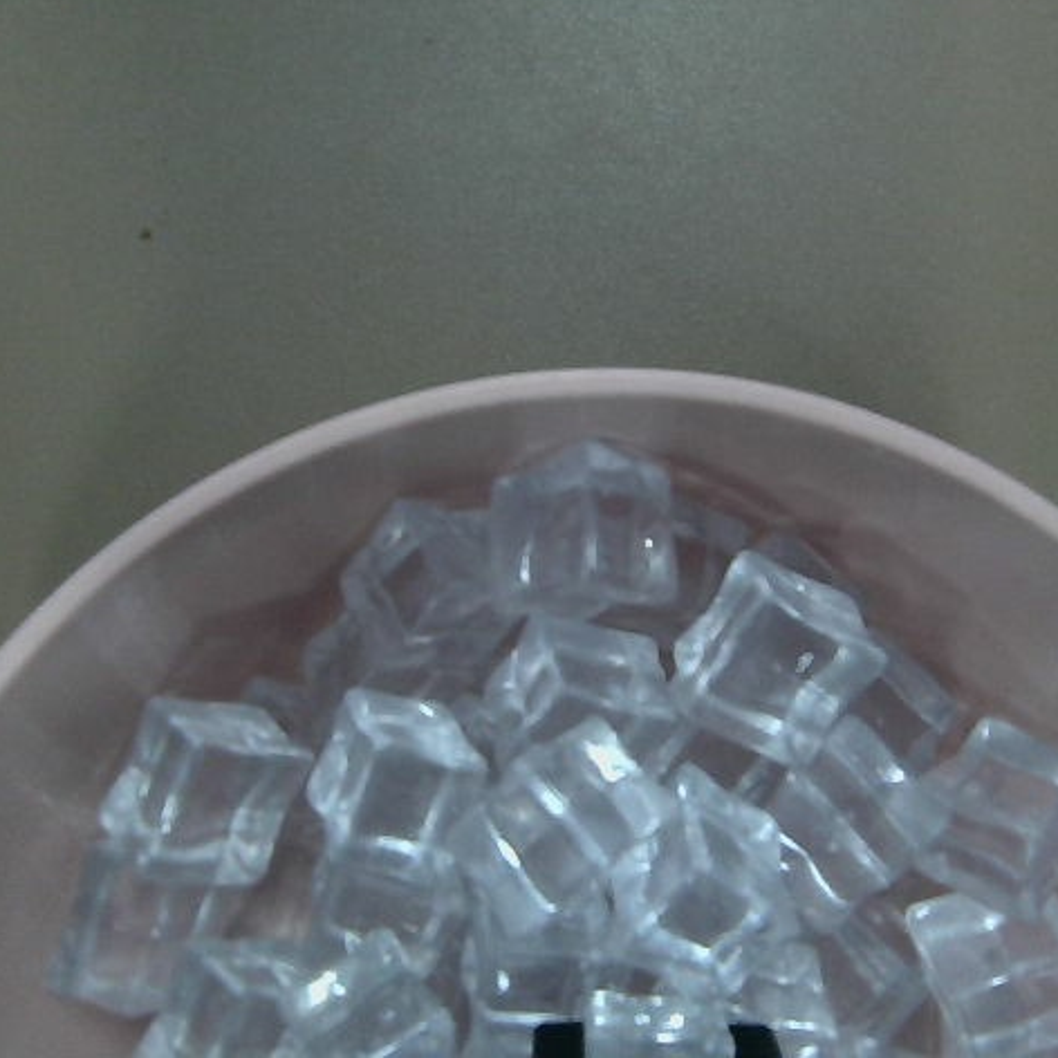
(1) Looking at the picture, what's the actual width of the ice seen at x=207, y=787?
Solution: 2.6 centimetres
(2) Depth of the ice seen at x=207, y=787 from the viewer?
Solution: 16.6 centimetres
